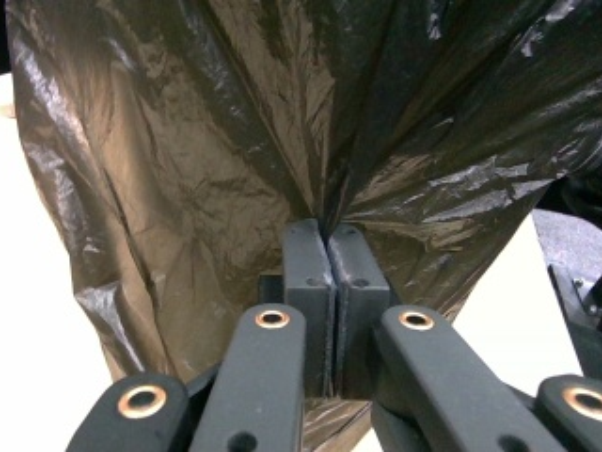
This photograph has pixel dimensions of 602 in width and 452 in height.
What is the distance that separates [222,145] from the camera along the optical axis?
9.5cm

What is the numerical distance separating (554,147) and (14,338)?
0.244 m

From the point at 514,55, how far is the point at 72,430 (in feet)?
0.687

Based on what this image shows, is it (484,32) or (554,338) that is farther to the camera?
(554,338)

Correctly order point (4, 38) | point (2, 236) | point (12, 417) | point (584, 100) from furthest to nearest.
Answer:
point (4, 38), point (2, 236), point (12, 417), point (584, 100)

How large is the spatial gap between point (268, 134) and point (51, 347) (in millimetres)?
183

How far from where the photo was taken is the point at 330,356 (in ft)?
0.274

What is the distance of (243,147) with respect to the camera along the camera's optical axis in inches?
3.72

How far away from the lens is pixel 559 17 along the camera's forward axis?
0.246 feet

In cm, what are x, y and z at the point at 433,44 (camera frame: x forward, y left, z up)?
(8.5, -2.7, 3.7)

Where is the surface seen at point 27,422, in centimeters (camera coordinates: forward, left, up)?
(17.2, 12.0, -8.6)

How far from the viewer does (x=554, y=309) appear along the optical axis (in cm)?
29.7

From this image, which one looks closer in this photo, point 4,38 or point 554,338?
point 554,338

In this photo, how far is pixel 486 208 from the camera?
0.095 m

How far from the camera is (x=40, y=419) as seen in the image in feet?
0.573

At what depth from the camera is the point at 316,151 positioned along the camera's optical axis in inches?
3.53

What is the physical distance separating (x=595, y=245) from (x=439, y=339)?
1860mm

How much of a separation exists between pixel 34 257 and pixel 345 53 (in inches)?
9.92

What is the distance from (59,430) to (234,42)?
0.180 metres

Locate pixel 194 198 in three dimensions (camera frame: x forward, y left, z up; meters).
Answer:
(0.105, 0.028, 0.007)

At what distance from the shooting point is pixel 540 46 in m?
0.077

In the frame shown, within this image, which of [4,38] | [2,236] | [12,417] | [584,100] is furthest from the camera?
[4,38]

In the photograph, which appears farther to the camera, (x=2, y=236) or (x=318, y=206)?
(x=2, y=236)
